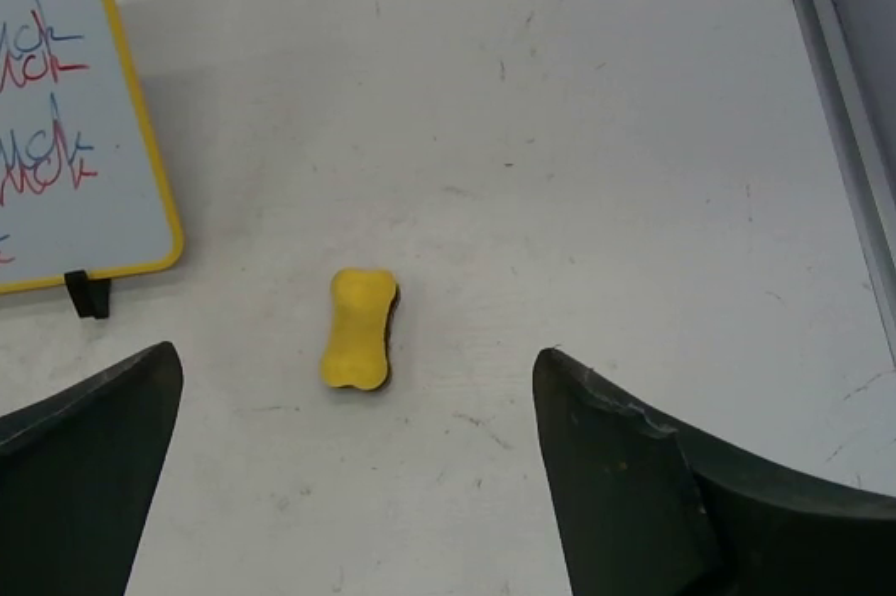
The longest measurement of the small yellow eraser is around 70 millimetres.
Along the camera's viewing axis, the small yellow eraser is 394 millimetres out.
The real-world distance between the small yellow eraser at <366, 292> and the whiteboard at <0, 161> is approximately 234 millimetres.
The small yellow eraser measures 33 millimetres across.
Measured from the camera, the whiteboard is 396 millimetres away.
